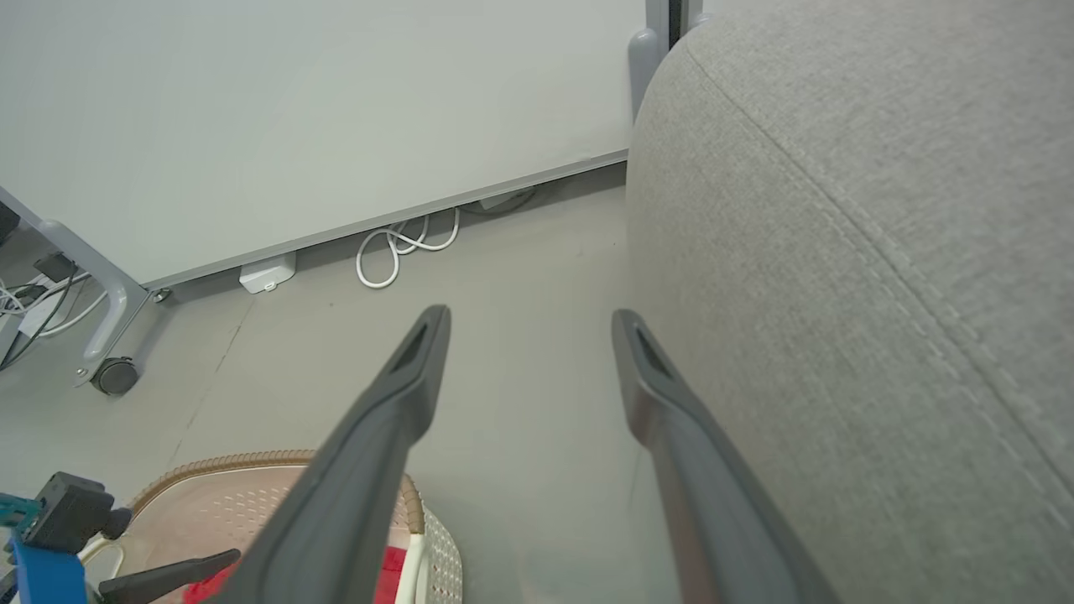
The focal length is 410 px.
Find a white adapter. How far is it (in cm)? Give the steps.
Location: (266, 273)
Edges: (240, 282), (295, 267)
Size in the image = sqrt((295 - 240)**2 + (282 - 267)**2) = 57 px
Physical size ~ 9.9 cm
Depth = focal length * physical size / size in the image = 410 * 9.9 / 57 = 71.2 cm
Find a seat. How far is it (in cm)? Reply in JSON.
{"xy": [881, 252], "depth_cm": 11.9}
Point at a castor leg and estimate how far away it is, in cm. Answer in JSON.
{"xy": [110, 322], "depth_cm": 67.8}
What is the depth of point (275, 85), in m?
0.519
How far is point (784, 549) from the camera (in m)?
0.054
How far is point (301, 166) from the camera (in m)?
0.606
